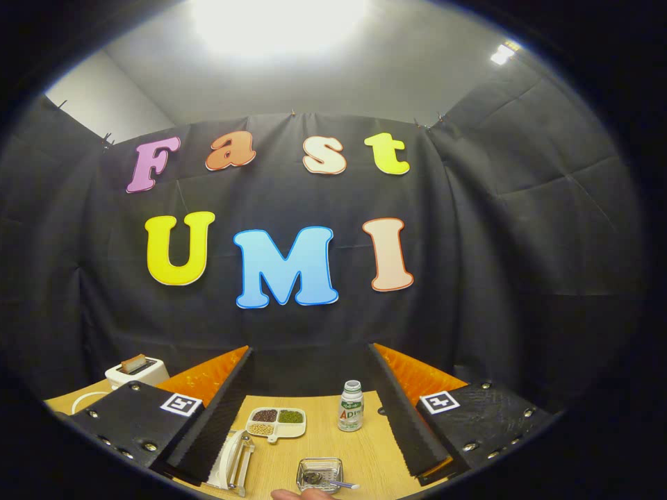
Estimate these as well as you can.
Query: What's the depth to the spot at pixel (481, 276)?
Result: around 27.7 inches
Query: what depth is the spot at pixel (355, 376) at
Result: around 26.9 inches
Query: Say the depth of the small capped bottle. It may not be in the frame, in which case answer "absent".
Result: around 14.7 inches
